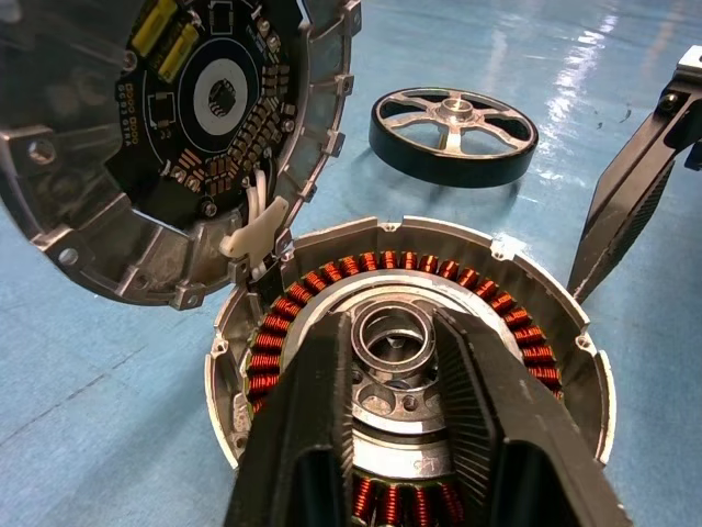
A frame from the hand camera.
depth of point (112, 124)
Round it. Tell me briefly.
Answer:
Looks like 7 cm.
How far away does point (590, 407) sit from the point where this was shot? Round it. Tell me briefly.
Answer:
10 cm, roughly.
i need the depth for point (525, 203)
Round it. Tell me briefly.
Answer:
I'd estimate 21 cm.
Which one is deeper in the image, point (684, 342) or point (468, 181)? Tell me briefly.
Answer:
The farther one is point (468, 181).
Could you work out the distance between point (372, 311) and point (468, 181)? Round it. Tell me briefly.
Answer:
Roughly 12 cm in a straight line.
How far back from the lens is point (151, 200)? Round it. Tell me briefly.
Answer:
Close to 9 cm.
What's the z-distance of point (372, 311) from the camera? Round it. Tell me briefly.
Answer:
It's about 11 cm away.
